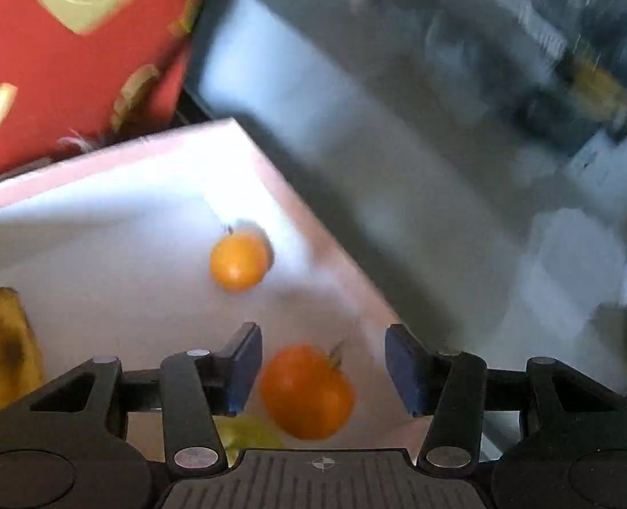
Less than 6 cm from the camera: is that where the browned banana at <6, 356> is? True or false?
False.
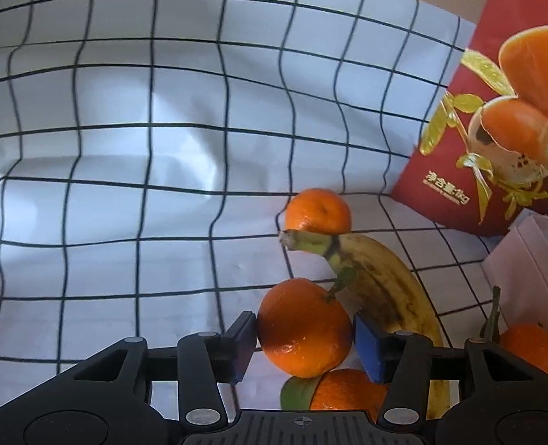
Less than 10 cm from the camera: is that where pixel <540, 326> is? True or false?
False.
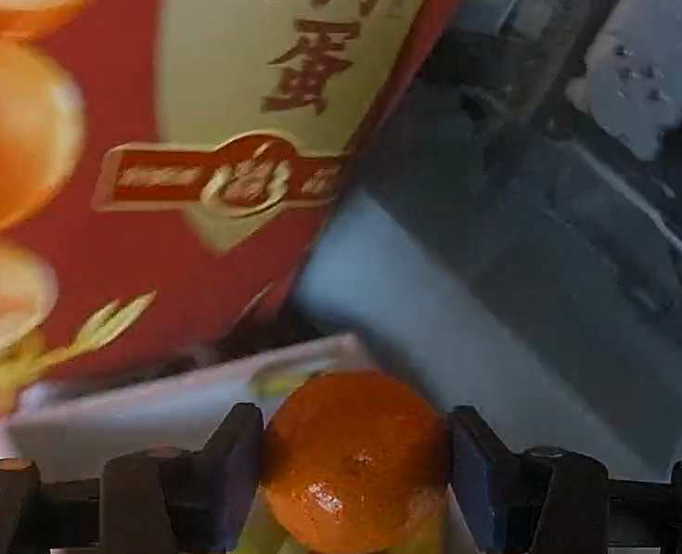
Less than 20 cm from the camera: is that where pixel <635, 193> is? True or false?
False.
